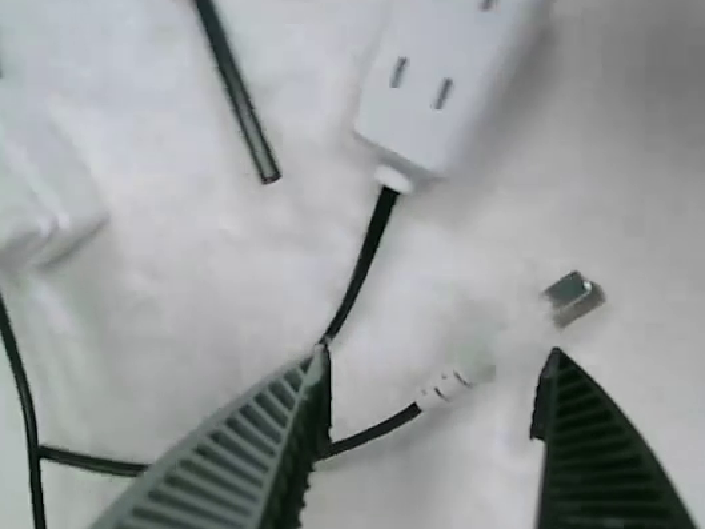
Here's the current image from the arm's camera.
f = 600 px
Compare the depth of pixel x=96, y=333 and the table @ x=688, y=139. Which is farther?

Pixel x=96, y=333, by depth.

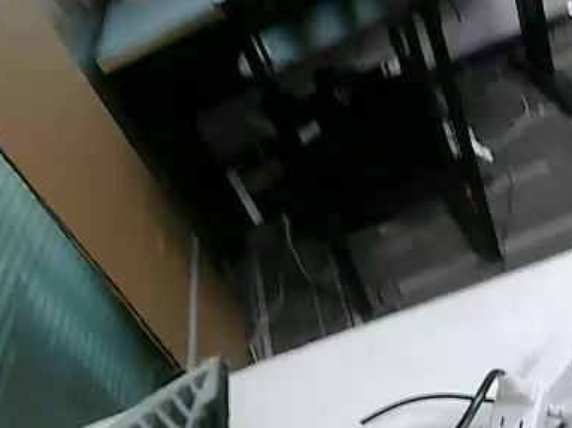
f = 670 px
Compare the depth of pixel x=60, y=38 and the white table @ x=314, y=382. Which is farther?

Pixel x=60, y=38, by depth.

